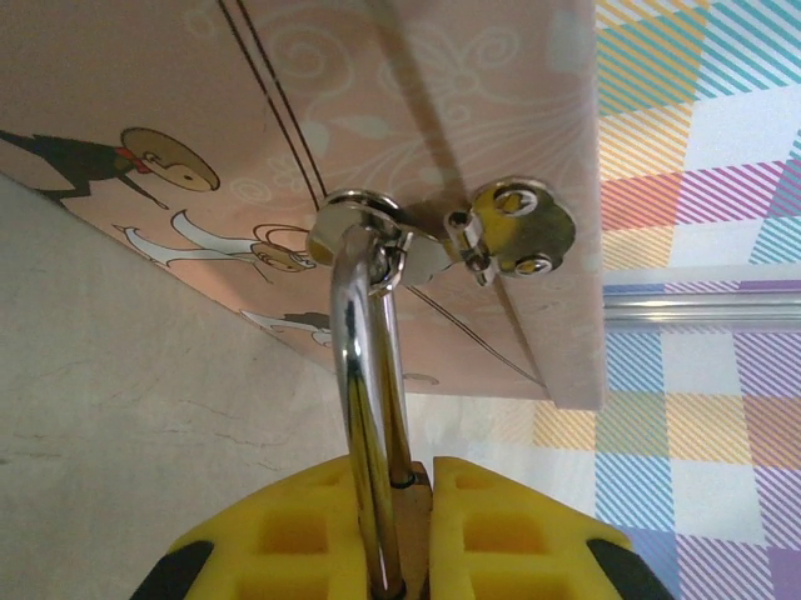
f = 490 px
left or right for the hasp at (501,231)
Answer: Right
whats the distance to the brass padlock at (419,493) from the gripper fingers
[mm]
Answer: 21 mm
